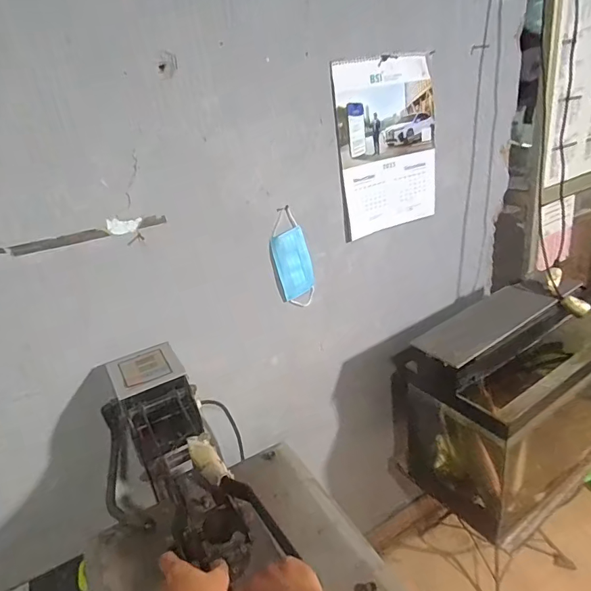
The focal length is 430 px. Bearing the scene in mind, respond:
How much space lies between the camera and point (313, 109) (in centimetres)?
100.0

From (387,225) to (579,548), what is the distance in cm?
151.6

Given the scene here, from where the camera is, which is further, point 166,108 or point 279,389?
point 279,389

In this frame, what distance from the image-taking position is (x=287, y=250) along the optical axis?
105.0cm

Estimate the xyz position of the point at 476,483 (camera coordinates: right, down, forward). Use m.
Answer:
(0.489, 0.507, 1.162)

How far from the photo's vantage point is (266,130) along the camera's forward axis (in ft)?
3.134

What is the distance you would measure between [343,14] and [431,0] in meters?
0.326

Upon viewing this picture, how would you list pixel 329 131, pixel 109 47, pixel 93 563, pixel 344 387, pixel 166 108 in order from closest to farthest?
1. pixel 93 563
2. pixel 109 47
3. pixel 166 108
4. pixel 329 131
5. pixel 344 387

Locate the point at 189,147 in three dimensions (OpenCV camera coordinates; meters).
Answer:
(-0.215, -0.301, 0.872)

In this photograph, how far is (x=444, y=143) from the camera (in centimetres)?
128.6

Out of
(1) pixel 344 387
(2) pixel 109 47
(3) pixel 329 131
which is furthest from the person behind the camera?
(1) pixel 344 387

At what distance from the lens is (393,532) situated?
163.3 centimetres

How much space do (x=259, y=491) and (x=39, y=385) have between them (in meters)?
0.498

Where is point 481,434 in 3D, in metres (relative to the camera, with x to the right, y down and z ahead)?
(0.460, 0.343, 1.061)

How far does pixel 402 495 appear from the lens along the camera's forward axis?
1.819 metres

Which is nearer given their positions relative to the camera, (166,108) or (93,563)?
(93,563)

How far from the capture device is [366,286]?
1.257 m

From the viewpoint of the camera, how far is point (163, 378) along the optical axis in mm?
821

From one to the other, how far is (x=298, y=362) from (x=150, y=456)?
0.481 meters

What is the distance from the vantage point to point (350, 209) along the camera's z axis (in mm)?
1119

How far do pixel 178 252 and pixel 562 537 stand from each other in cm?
178.3

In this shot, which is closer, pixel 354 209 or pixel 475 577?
pixel 354 209

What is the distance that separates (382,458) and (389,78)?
1499mm
